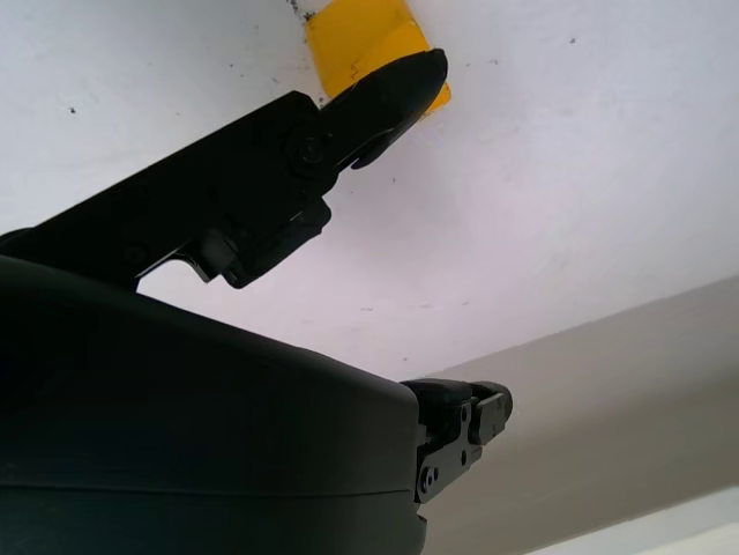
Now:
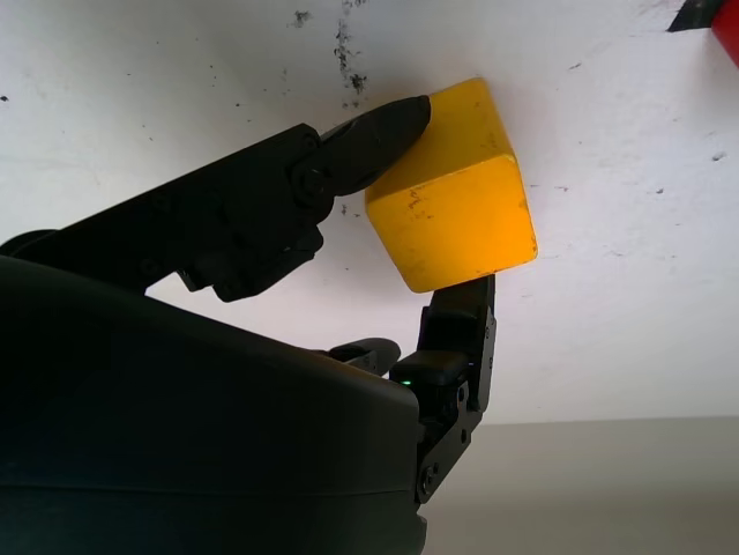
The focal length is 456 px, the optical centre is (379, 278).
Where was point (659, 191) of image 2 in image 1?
[571, 40]
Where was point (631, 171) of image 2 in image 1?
[539, 29]
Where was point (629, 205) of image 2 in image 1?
[553, 60]
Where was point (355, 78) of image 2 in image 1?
[307, 15]
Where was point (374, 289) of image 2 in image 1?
[379, 208]
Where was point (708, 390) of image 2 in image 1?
[719, 240]
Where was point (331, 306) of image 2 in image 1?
[350, 237]
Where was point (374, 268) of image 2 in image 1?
[372, 186]
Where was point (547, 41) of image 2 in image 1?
out of view
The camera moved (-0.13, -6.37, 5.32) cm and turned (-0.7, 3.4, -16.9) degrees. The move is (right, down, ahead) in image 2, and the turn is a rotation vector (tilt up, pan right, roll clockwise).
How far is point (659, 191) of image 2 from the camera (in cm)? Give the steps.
Same point in image 1: (571, 40)
Lens distortion: small
Corrected for the turn = (571, 40) rotated by (0.7, -3.4, 16.9) degrees = (601, 100)
Shift in y = 100 - 191 = -91 px
Pixels from centre = 100 - 278 = -178 px
Depth = (focal length * move down - pixels from centre * move ahead) / shift = (456 * (-6.37) - (-178) * 5.32) / (-91) = (-2904.72 - (-946.96)) / (-91) = -1957.76 / (-91) = 21.5 cm
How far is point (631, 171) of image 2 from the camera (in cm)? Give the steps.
Same point in image 1: (539, 29)
Lens distortion: small
Corrected for the turn = (539, 29) rotated by (0.7, -3.4, 16.9) degrees = (575, 80)
Shift in y = 80 - 171 = -91 px
Pixels from centre = 80 - 278 = -198 px
Depth = (focal length * move down - pixels from centre * move ahead) / shift = (456 * (-6.37) - (-198) * 5.32) / (-91) = (-2904.72 - (-1053.36)) / (-91) = -1851.36 / (-91) = 20.3 cm
